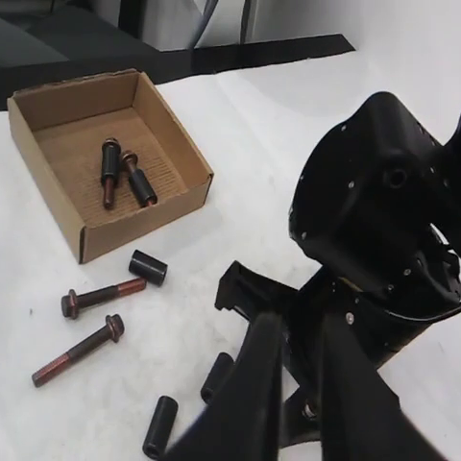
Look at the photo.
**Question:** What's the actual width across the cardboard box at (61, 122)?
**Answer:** approximately 0.146 m

